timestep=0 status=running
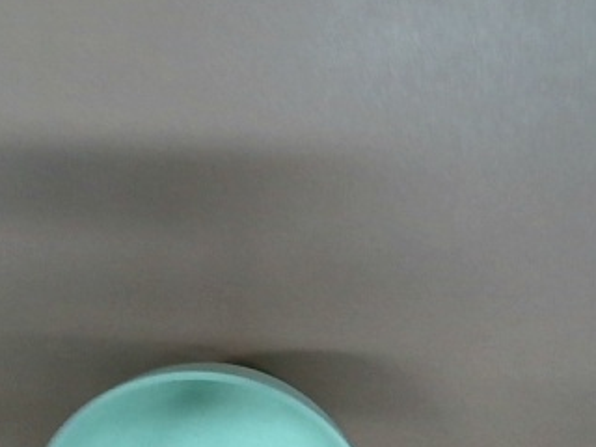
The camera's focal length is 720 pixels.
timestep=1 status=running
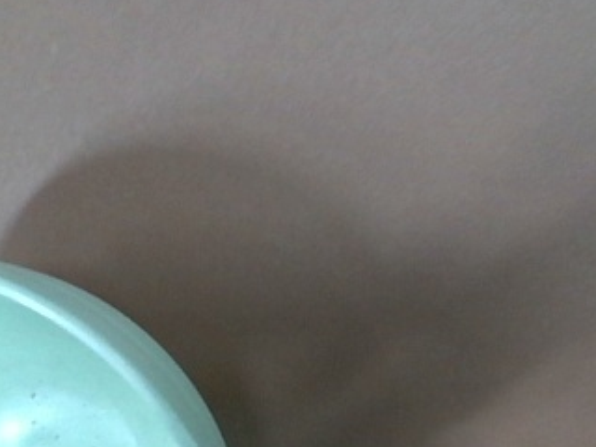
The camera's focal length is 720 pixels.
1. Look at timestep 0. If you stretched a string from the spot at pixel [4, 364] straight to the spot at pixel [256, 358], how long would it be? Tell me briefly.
I get 11.2 centimeters.
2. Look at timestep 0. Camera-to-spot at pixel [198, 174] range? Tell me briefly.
It's 29.5 centimeters away.
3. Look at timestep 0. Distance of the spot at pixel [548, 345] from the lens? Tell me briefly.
It's 30.1 centimeters away.
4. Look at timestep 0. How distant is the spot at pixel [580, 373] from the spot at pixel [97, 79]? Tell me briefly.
Estimated: 23.4 centimeters.
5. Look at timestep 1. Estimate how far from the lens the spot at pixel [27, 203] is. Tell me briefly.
It's roughly 20.0 centimeters from the lens.
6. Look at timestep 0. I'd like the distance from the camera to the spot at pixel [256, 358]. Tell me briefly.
Estimated at 30.8 centimeters.
